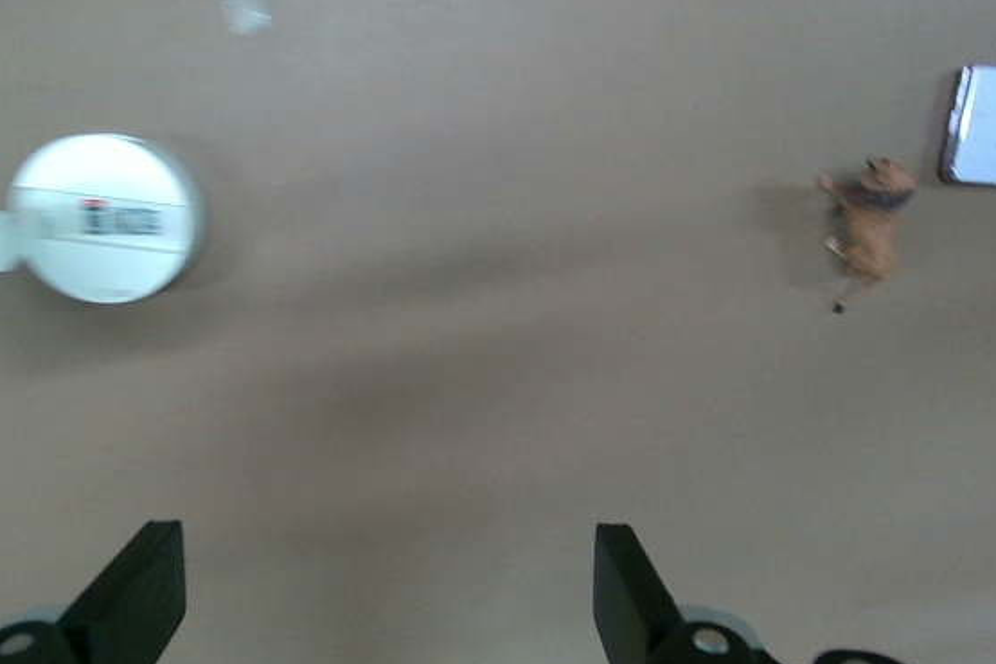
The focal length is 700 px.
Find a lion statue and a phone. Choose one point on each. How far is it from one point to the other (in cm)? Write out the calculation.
Lion statue: at (865, 229), depth ~ 53.9 cm
Phone: at (978, 126), depth ~ 52.7 cm
Gap in the image plane ~ 11.1 cm
Depth gap = 53.9 - 52.7 = 1.2 cm
Total distance = sqrt(gap in the image plane**2 + depth gap**2) = sqrt(11.1**2 + 1.2**2) = 11.2 cm
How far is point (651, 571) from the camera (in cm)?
12.8
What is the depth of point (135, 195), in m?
0.48
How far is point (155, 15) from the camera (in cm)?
48.4
